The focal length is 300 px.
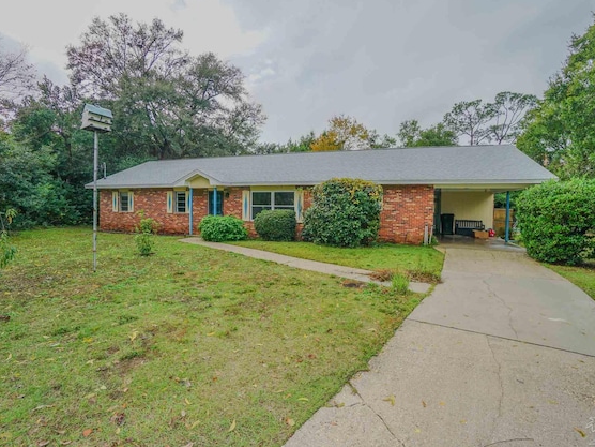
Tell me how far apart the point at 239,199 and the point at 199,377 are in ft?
37.4

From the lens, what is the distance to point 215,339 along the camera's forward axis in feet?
11.9

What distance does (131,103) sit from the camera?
73.6ft

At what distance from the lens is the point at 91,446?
80.6 inches

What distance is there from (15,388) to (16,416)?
1.54 ft

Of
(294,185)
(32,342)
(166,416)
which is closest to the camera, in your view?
(166,416)

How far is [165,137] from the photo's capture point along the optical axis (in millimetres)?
24133

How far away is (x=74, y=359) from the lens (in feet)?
10.3

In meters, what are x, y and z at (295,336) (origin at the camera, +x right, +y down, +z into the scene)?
(-0.02, 1.38, 3.72)

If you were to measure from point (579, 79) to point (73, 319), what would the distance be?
18948mm

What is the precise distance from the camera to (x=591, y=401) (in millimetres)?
2449

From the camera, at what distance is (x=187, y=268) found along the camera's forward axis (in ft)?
24.1

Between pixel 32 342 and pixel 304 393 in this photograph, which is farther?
pixel 32 342

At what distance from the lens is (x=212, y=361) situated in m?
3.13

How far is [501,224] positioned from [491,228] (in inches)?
56.5

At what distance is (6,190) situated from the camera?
13.9m

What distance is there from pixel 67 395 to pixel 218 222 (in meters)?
9.81

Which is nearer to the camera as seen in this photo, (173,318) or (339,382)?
(339,382)

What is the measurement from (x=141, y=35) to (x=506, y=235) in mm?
29469

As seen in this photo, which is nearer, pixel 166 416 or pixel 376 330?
pixel 166 416

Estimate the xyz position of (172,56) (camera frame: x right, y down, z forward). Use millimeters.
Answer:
(-10778, -14474, 26425)

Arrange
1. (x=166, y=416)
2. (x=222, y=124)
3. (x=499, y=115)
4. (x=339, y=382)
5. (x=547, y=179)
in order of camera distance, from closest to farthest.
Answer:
(x=166, y=416), (x=339, y=382), (x=547, y=179), (x=222, y=124), (x=499, y=115)

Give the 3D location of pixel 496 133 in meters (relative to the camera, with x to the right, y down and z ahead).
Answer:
(22.14, -10.02, 33.20)
